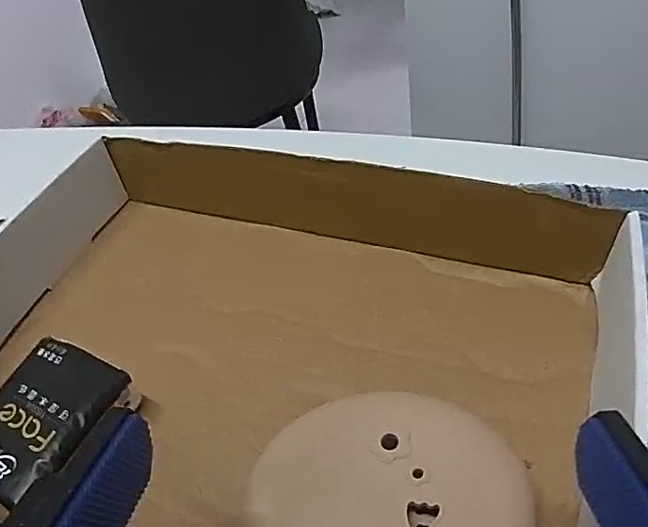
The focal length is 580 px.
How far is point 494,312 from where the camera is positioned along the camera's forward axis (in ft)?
0.69

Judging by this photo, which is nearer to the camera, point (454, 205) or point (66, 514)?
point (66, 514)

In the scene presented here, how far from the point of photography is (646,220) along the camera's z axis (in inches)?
9.45

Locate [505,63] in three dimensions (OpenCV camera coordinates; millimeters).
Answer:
(404, -449, 1202)

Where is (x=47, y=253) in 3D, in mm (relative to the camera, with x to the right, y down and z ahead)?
(-127, -4, 245)

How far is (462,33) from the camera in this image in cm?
119.9

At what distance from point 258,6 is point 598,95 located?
0.76 meters

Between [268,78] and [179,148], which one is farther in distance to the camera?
[268,78]

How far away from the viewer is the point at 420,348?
0.20 metres

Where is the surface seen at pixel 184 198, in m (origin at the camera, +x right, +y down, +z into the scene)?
(-0.067, -0.031, 0.271)

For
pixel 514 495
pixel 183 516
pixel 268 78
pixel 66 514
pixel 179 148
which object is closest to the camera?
pixel 66 514

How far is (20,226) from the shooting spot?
0.23 m

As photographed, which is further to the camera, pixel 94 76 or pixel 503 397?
pixel 94 76

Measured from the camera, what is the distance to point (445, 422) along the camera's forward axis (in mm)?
162

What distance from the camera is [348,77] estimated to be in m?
2.19

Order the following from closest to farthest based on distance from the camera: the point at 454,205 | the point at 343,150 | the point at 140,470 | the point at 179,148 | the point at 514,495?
the point at 140,470 → the point at 514,495 → the point at 454,205 → the point at 179,148 → the point at 343,150

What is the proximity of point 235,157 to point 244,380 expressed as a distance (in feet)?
0.31

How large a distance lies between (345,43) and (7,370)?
8.091 ft

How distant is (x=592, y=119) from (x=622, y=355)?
3.982ft

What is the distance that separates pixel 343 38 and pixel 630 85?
5.449 ft

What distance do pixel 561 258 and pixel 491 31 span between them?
44.08 inches

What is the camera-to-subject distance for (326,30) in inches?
102.91

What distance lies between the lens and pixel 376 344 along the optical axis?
0.21 metres
